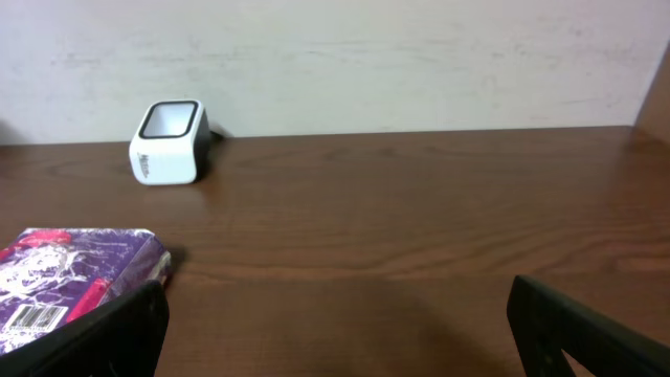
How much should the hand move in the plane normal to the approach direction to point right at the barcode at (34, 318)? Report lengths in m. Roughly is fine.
Shift 0.20 m left and 0.10 m down.

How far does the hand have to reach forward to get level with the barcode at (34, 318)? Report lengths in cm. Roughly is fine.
Looks like 9 cm.

